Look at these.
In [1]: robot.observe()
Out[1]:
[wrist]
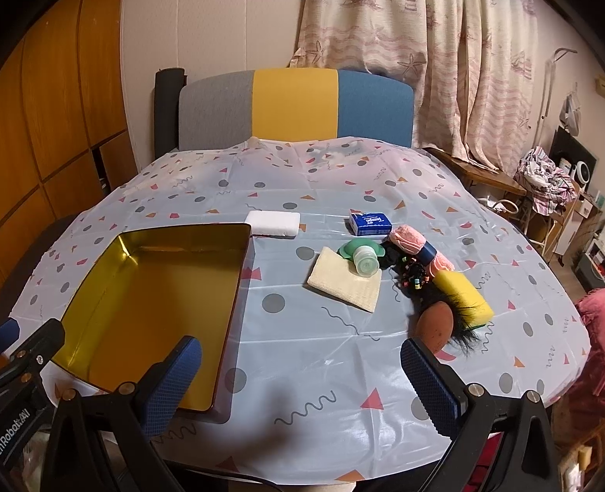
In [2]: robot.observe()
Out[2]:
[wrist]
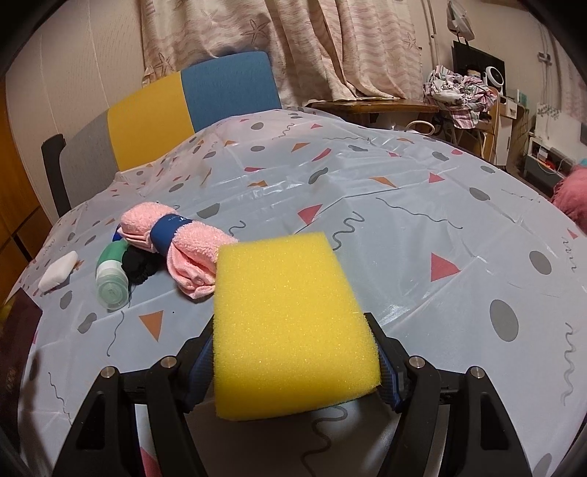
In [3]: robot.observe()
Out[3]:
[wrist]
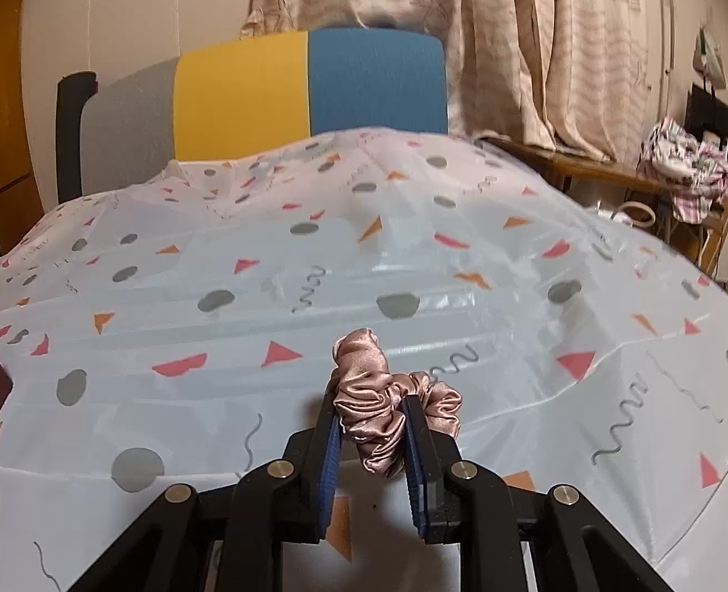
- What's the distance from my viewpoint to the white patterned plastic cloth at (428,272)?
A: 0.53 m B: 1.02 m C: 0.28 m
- C
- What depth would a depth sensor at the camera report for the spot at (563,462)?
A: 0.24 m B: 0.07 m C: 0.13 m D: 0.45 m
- C
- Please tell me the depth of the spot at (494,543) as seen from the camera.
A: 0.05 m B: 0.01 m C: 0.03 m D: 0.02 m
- A
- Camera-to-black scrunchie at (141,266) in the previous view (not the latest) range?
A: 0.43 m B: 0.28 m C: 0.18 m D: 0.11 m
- C
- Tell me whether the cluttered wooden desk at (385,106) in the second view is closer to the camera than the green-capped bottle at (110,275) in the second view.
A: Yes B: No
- B
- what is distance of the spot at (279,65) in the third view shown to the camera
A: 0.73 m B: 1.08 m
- A
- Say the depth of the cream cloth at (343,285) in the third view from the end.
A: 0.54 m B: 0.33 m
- B
